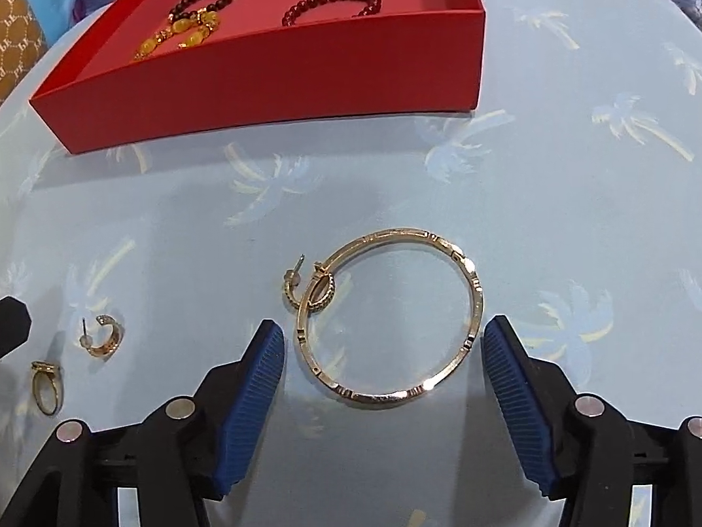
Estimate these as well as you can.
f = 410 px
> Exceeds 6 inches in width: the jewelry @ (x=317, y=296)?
no
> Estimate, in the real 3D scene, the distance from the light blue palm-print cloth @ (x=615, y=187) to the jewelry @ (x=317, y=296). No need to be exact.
approximately 5 inches
